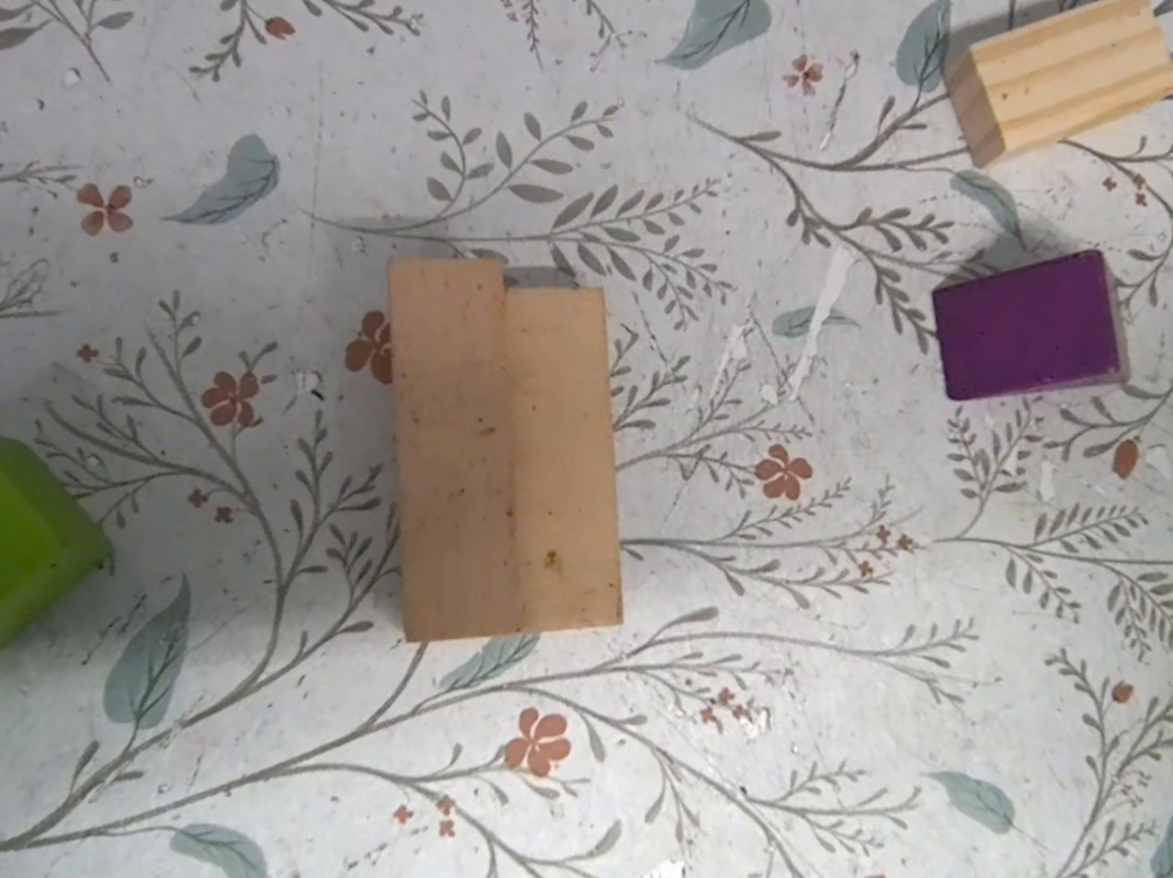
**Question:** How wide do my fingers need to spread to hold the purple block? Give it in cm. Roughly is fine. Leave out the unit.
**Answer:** 3

